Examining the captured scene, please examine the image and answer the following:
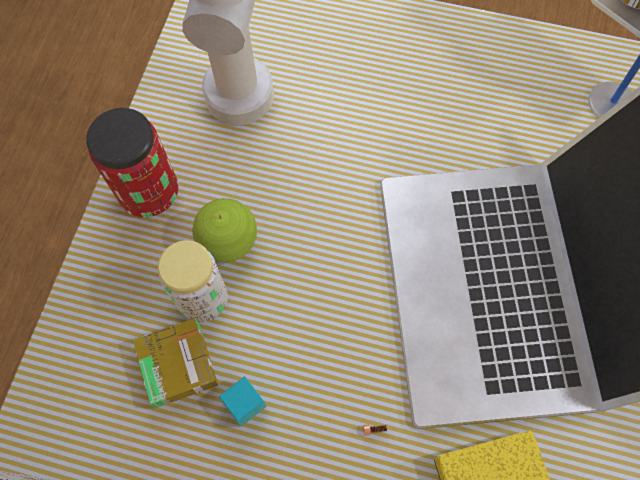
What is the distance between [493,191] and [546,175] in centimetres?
7.3

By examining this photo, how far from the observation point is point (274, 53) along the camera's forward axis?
1.03 m

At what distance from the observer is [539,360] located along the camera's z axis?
0.84 meters

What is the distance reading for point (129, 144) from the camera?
2.655ft

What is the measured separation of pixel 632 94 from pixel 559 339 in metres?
0.29

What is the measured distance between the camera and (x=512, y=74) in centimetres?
101.0

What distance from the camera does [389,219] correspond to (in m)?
0.92

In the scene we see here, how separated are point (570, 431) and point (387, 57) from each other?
55.6cm

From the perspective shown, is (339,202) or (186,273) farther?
(339,202)

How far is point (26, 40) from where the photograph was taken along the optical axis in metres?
2.04

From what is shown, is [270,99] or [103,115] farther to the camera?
[270,99]

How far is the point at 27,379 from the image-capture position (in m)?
0.86

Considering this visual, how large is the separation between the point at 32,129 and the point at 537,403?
5.178ft

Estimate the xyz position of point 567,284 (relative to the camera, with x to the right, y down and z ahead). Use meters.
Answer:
(0.304, 0.055, 0.878)

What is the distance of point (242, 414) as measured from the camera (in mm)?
800

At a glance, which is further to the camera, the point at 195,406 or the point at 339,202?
the point at 339,202

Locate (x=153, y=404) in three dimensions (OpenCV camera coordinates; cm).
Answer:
(-19.1, 18.9, 81.9)
